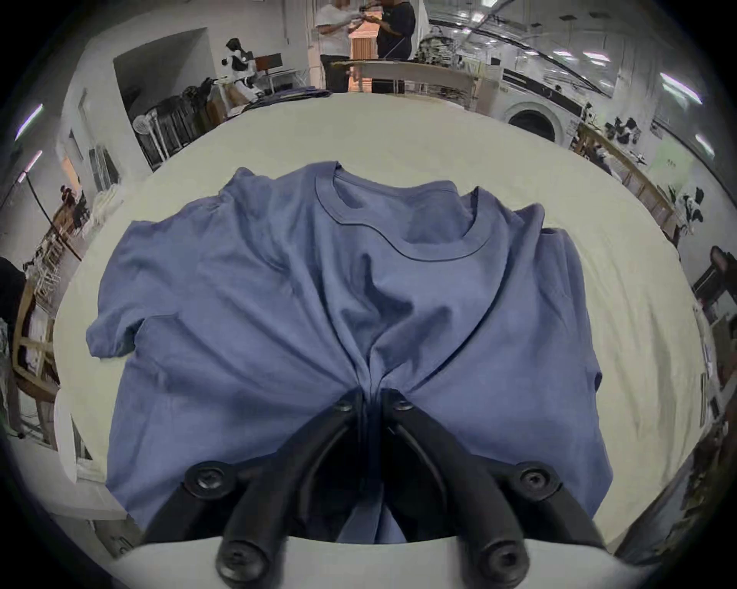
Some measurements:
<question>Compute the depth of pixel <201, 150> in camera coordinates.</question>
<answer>330 millimeters.</answer>
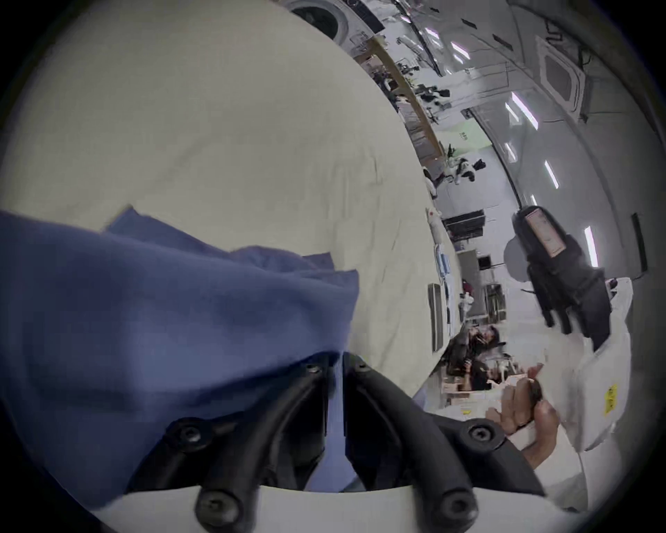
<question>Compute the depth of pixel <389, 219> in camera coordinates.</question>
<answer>309 millimeters.</answer>
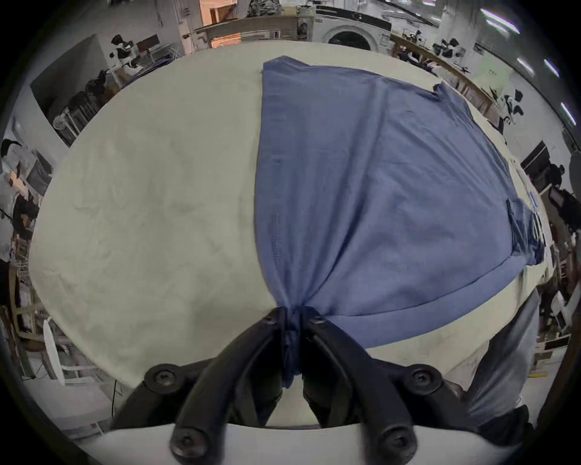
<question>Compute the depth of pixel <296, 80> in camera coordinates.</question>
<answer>199 millimeters.</answer>
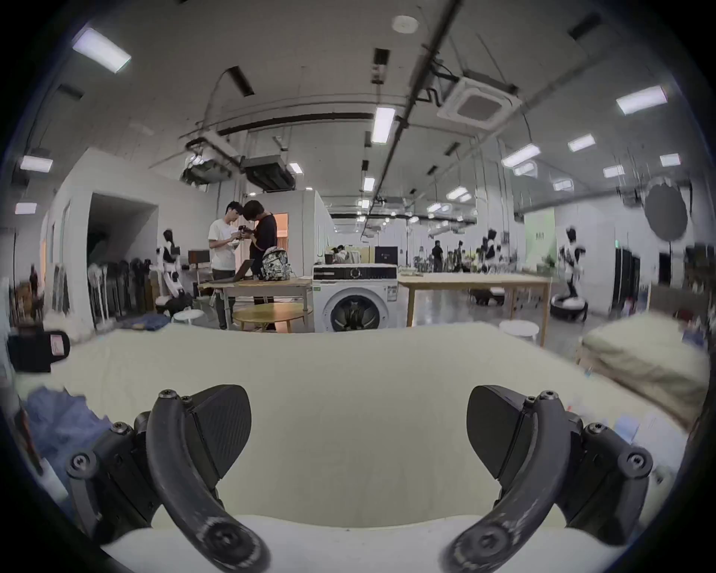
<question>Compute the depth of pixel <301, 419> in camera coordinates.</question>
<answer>388 millimeters.</answer>
